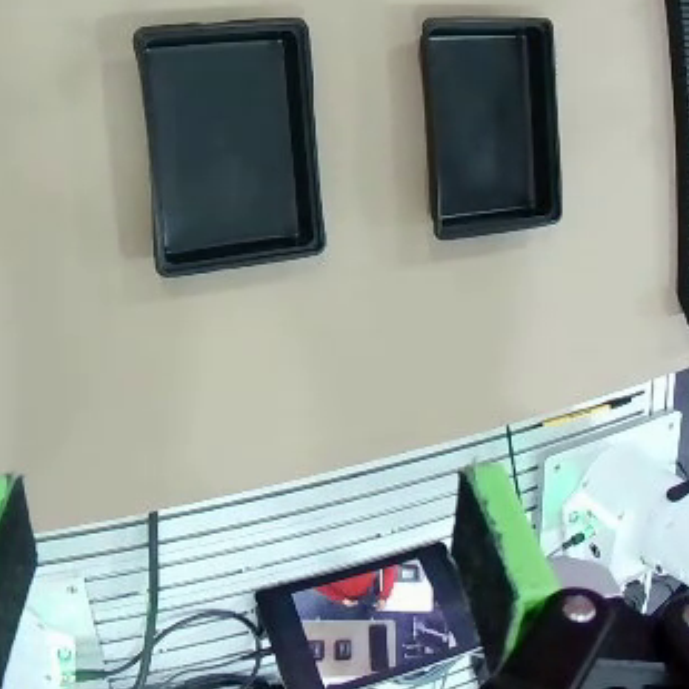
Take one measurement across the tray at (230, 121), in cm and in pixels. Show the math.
Real size ≈ 19.1 cm
Edges: (220, 22), (242, 266)
Size in pixels = √((242 - 220)² + (266 - 22)²) = 245 px
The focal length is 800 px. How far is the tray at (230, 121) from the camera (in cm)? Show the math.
Distance = focal length · real size / size in pixels = 800 · 19.1 / 245 = 62.4 cm
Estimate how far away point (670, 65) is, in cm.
75.8
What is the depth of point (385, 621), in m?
0.840
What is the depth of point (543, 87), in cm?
69.4
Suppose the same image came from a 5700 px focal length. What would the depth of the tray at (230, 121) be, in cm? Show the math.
Distance = focal length · real size / size in pixels = 5700 · 19.1 / 245 = 444.4 cm
